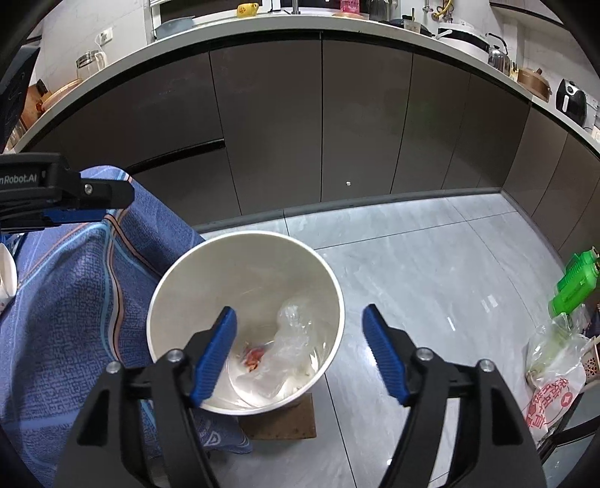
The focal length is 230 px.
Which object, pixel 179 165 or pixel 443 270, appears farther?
pixel 443 270

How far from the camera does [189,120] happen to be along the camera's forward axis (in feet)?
1.907

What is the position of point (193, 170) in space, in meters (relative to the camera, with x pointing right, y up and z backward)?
(-0.381, 0.277, -0.719)

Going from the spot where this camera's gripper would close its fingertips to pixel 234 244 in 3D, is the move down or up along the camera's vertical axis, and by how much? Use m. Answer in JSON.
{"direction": "up", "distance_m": 0.042}

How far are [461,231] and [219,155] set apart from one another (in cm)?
108.2

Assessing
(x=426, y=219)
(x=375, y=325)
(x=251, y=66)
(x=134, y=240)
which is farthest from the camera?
(x=426, y=219)

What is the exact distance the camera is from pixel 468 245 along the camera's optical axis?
0.846 m

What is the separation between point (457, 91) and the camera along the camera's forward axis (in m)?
0.620

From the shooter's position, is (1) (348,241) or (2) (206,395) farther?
(1) (348,241)

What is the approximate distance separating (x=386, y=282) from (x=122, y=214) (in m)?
0.760

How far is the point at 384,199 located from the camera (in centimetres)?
101.3

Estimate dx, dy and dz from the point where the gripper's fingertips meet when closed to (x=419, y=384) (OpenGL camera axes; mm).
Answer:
(38, -9, 69)

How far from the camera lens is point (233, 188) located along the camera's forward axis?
81.7 cm

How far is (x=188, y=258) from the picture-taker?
0.235 metres

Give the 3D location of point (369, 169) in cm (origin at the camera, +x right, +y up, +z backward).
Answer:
(27.9, 32.5, -87.5)

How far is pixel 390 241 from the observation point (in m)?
0.877

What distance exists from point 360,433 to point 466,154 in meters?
1.252

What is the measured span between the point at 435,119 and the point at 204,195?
98.6 centimetres

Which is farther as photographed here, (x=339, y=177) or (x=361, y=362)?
(x=339, y=177)

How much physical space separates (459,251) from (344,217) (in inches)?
21.22

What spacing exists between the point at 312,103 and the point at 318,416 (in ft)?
2.983

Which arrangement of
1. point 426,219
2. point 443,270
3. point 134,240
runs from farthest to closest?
point 426,219 → point 443,270 → point 134,240

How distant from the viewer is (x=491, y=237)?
87.7cm

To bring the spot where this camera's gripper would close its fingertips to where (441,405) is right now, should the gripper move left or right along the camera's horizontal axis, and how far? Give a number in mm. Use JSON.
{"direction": "right", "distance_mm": 40}

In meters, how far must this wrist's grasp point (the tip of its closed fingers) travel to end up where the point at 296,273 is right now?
0.143

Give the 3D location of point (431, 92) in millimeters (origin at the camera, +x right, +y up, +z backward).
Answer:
(505, 607, -629)

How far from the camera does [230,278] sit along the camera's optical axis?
11.39 inches
